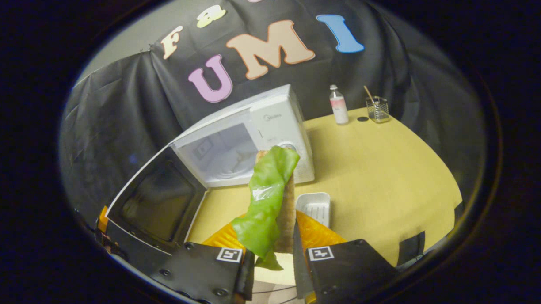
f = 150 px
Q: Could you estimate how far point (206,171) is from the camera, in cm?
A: 48.6 cm
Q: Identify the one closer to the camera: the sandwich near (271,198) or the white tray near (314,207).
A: The sandwich
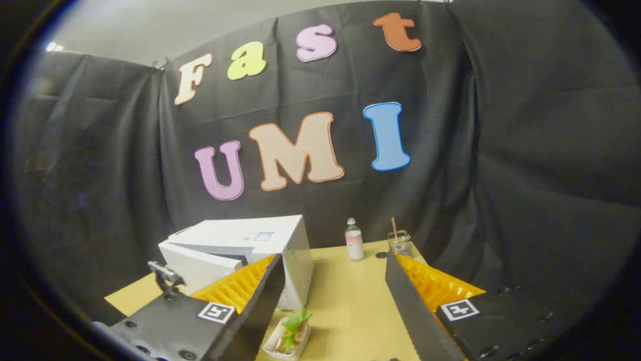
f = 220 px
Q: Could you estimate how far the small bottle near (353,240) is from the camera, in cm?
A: 78.9 cm
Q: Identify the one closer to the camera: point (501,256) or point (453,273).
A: Point (501,256)
